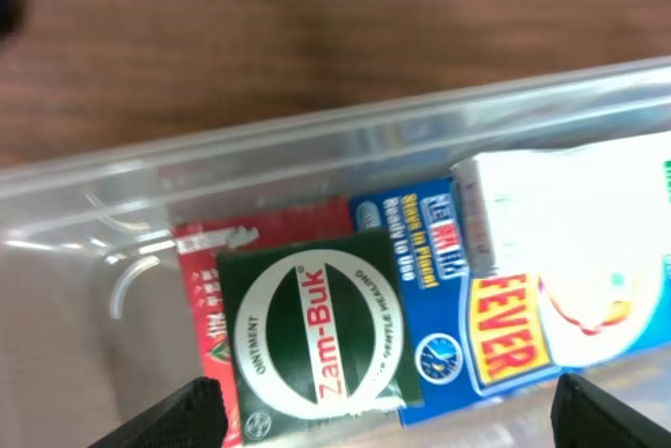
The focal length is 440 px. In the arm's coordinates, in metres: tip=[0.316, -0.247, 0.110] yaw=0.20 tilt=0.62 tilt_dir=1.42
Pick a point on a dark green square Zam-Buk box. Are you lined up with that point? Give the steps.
Dark green square Zam-Buk box: pixel (325, 370)
Where the gripper would land if lowered vertically: (335, 361)
Offset right in the picture ≈ -0.004 m
Offset up in the picture ≈ -0.003 m
Picture right, in the arm's axes = (cos(yaw), sin(yaw)) = (cos(0.20), sin(0.20)) = (0.980, 0.199)
Picture up, in the arm's axes = (-sin(yaw), cos(yaw)) = (-0.199, 0.980)
Move = offset right × picture right + offset up × picture up = -0.004 × (0.980, 0.199) + (-0.003) × (-0.199, 0.980) = (-0.003, -0.004) m
Goal = tip + move = (0.316, -0.247) + (-0.003, -0.004) = (0.313, -0.251) m
Length of the move = √((-0.003)² + (-0.004)²) = 0.005 m
Lined up (within 0.02 m)? 0.005 < 0.02, so yes
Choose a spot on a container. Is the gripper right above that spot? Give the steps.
Container: pixel (69, 349)
Where the gripper would land if lowered vertically: (335, 361)
Offset right in the picture ≈ -0.106 m
Offset up in the picture ≈ -0.003 m
Picture right, in the arm's axes = (cos(yaw), sin(yaw)) = (cos(0.20), sin(0.20)) = (0.980, 0.199)
Picture up, in the arm's axes = (-sin(yaw), cos(yaw)) = (-0.199, 0.980)
Move = offset right × picture right + offset up × picture up = -0.106 × (0.980, 0.199) + (-0.003) × (-0.199, 0.980) = (-0.103, -0.024) m
Goal = tip + move = (0.316, -0.247) + (-0.103, -0.024) = (0.213, -0.271) m
Length of the move = √((-0.103)² + (-0.024)²) = 0.106 m
Lined up (within 0.02 m)? 0.106 ≥ 0.02, so no
